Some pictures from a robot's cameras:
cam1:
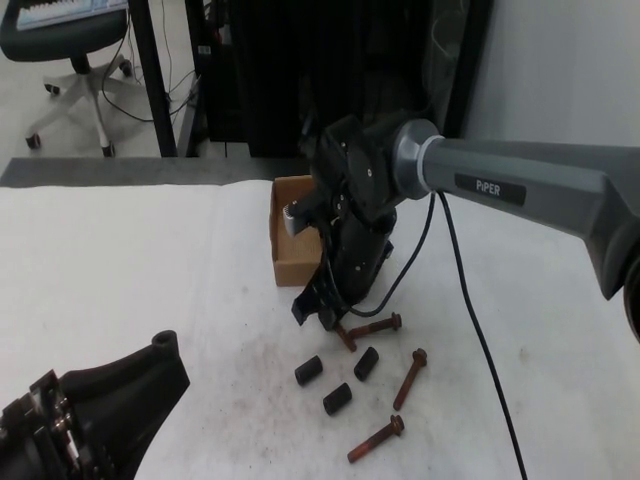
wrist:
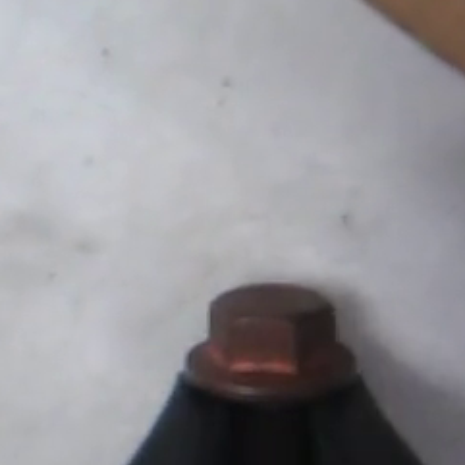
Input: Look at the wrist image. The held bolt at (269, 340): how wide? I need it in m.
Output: roughly 0.018 metres
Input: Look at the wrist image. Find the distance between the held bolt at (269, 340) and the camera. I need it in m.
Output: roughly 0.112 metres
